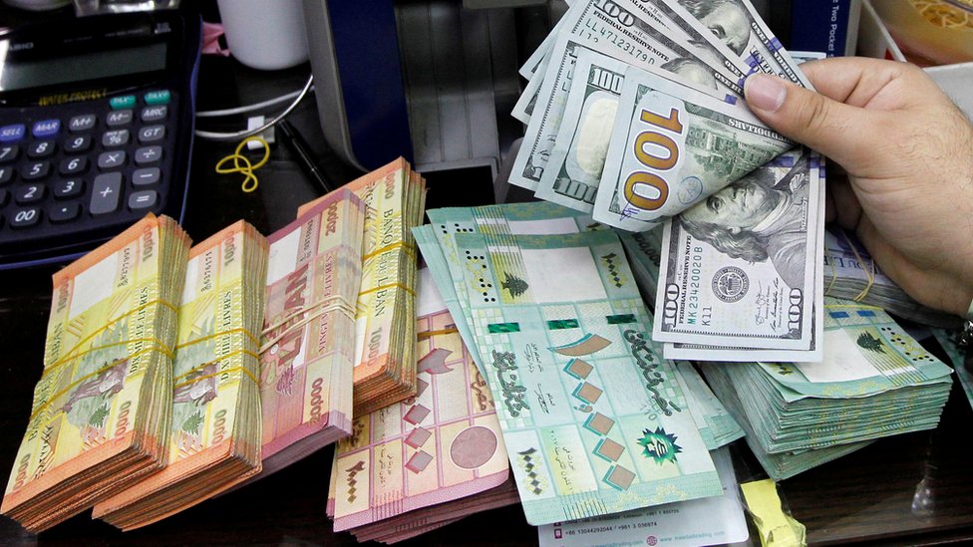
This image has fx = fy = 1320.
Q1. is the bundle of banknotes at (571,364) closer than 100cm to the camera
Write 1 for yes and 0 for no.
A1. 1

Q2. Compute the depth of the surface at (654,205) in camera coordinates. Tell me briefly.
A2. Close to 56.9cm.

Q3. The yellow rubber band at (94,375) nearer to the lens than the surface at (902,2)? Write 1 for yes and 0 for no.
A3. 1

Q4. What is the depth value of the 100 dollar bill at (745,262)? Tell me briefly.
A4. 57.9cm.

Q5. What's the camera's distance to the surface at (525,333)? Answer in a sentence.
A5. The depth is 58.3cm.

Q6. Depth reading at the surface at (160,421)? Answer in a sentence.
A6. It's roughly 54.5cm from the lens.

Q7. Distance, the 100 dollar bill at (745,262) to the yellow rubber band at (94,375)? Tell me briefly.
A7. Somewhere around 28.7cm.

